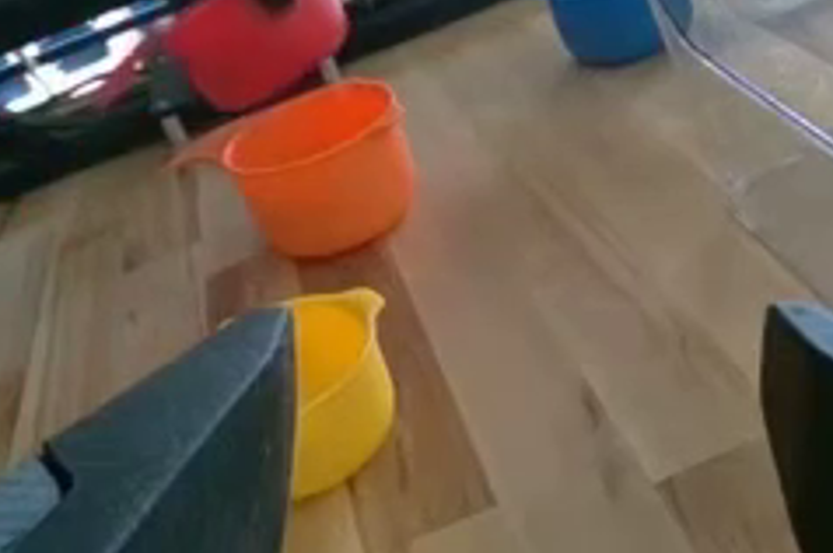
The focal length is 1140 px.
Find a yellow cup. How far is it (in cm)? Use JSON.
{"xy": [348, 397], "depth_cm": 36.8}
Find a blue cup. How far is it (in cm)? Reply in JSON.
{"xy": [603, 15], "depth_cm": 59.7}
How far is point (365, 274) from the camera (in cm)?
50.2
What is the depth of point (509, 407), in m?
0.388
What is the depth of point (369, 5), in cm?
79.1
